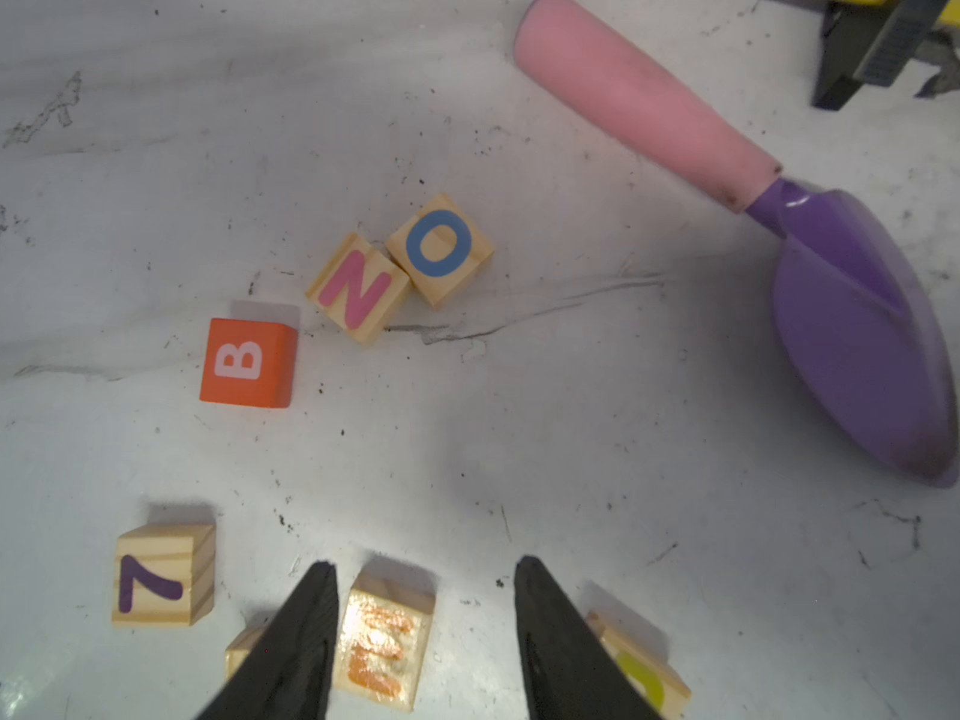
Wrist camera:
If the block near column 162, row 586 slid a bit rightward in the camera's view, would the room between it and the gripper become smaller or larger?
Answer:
smaller
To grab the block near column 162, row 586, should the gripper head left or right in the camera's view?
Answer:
left
